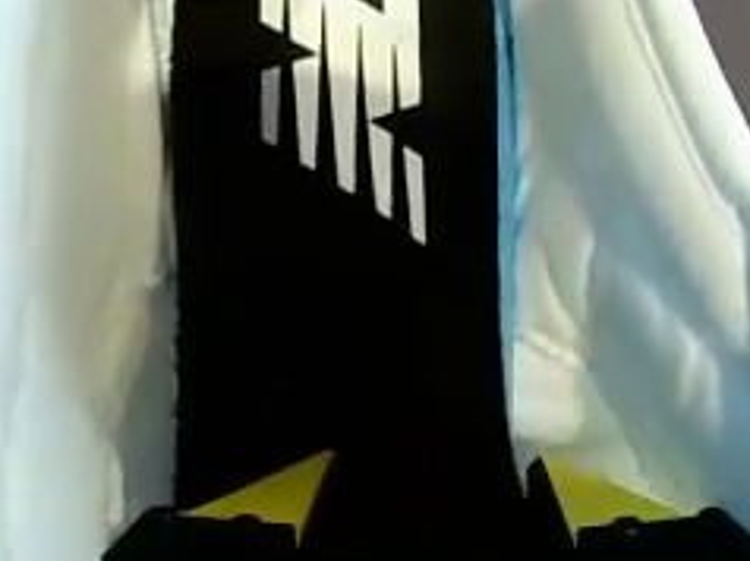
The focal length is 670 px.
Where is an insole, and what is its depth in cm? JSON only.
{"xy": [338, 225], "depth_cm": 10.8}
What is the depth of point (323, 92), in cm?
10.6
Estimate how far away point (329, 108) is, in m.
0.106
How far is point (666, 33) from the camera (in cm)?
6.8
